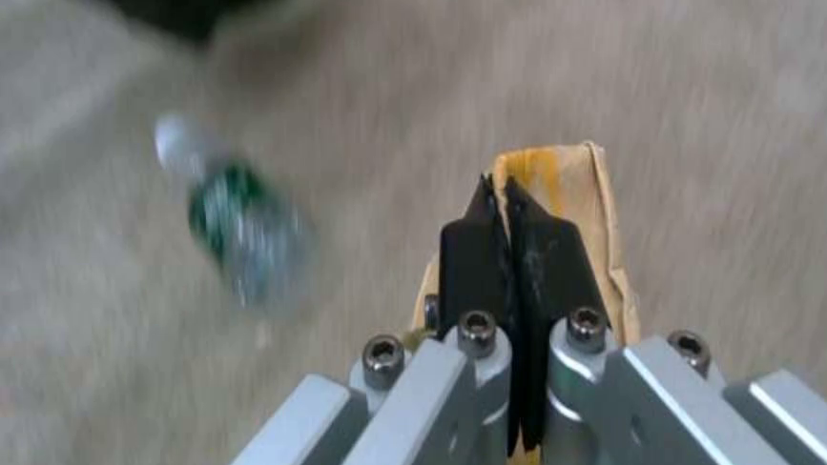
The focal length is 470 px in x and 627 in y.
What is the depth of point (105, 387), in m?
0.31
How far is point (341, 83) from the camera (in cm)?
44.7
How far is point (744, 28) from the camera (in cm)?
44.9
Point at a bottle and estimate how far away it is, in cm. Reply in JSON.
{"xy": [253, 233], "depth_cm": 30.0}
